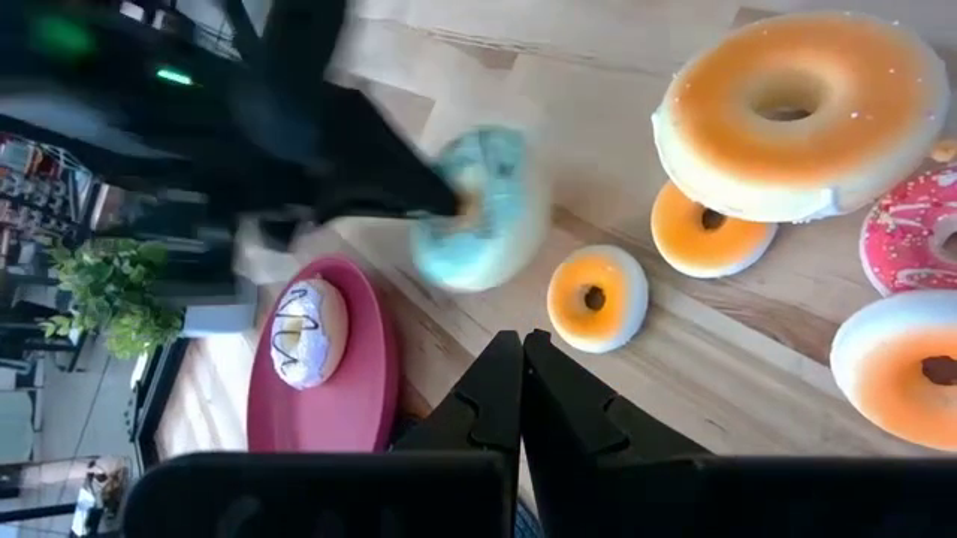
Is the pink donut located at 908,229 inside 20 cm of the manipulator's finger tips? Yes.
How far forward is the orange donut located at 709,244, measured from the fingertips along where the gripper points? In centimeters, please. Approximately 8.8 cm.
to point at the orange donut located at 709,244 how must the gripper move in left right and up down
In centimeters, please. 8.0 cm right and 0.1 cm up, roughly.
